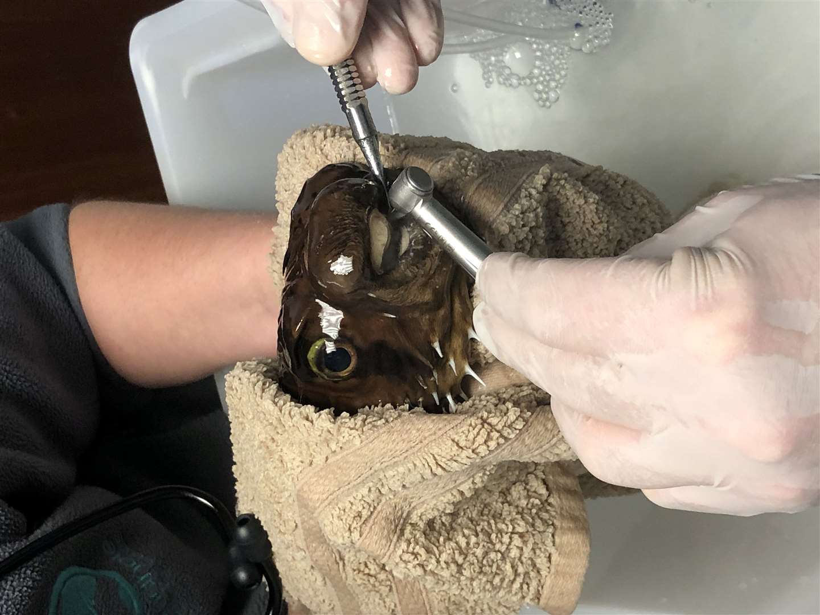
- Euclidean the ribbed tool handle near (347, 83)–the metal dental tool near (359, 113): 1.4 cm.
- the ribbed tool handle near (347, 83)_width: 1.0 cm.
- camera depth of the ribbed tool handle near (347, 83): 33.8 cm.
